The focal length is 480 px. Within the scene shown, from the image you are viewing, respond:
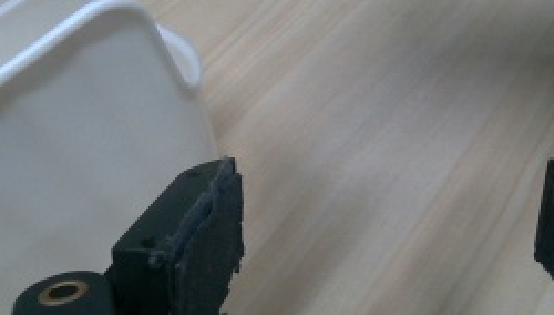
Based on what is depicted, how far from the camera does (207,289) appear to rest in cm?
8.2

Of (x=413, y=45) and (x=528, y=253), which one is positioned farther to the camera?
(x=413, y=45)

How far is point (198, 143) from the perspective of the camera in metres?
0.176

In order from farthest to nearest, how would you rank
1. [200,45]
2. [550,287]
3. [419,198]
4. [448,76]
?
1. [200,45]
2. [448,76]
3. [419,198]
4. [550,287]

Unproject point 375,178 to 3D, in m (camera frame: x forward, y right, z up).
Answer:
(0.175, 0.037, -0.008)

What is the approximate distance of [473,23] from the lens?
0.694ft

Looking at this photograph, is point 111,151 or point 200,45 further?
point 200,45

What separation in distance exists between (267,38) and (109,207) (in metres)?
0.113

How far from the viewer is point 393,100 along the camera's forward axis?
19.4cm

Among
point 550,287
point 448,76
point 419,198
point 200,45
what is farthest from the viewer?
point 200,45

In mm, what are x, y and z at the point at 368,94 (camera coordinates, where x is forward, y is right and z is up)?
(198, 39, 26)

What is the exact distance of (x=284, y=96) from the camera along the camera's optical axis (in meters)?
0.204

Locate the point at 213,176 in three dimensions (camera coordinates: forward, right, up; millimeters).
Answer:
(93, -11, -4)

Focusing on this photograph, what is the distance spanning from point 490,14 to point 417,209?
0.109 meters

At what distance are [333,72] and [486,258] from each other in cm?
10.1

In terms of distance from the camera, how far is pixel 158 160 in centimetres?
16.3

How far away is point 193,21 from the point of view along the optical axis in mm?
239

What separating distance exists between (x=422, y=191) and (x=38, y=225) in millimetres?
120

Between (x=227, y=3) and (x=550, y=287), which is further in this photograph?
(x=227, y=3)

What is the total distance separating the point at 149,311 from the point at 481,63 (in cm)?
17.7

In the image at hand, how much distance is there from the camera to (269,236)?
170 millimetres

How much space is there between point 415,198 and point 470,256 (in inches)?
1.10

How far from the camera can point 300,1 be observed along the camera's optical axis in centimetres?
23.7
